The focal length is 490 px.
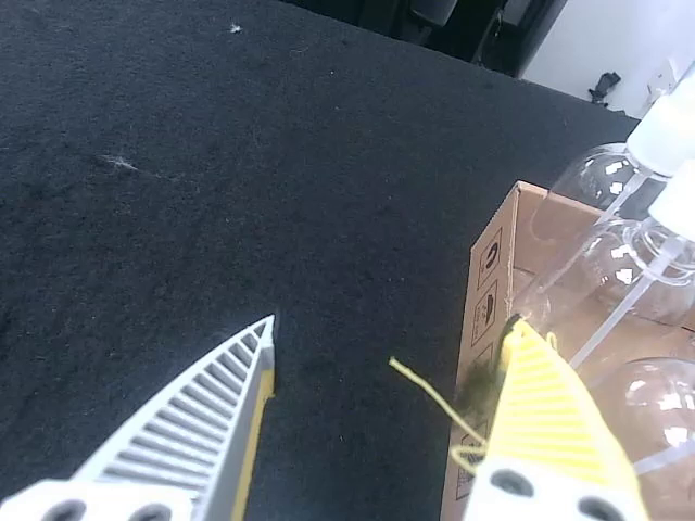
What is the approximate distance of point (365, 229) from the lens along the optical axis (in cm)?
25.7

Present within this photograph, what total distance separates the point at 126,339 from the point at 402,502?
0.122m

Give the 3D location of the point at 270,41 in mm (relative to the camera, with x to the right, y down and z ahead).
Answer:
(-43, -144, 338)

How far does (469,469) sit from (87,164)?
216mm

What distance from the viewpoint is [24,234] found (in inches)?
8.32

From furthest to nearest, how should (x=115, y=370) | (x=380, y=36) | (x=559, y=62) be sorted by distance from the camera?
(x=559, y=62) → (x=380, y=36) → (x=115, y=370)

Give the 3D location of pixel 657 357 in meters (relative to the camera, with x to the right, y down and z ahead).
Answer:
(0.152, 0.049, 0.233)

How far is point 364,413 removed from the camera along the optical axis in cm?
19.9

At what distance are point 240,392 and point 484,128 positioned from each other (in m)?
0.283

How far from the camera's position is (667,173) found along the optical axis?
16.3 centimetres

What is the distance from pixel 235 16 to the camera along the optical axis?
34.6 centimetres

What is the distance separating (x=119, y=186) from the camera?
0.238m

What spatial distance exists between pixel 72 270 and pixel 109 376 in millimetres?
51

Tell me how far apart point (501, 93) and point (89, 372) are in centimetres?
31.9

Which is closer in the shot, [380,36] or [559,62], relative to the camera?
[380,36]

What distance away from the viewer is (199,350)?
0.199m

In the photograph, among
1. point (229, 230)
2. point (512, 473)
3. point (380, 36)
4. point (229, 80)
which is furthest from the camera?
point (380, 36)

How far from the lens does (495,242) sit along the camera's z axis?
230 mm

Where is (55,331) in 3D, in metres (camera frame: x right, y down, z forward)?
(-0.107, 0.030, 0.191)

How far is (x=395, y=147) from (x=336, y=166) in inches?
1.79

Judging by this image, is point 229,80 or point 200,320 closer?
point 200,320

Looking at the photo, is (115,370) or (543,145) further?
(543,145)

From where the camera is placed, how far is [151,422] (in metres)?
0.090
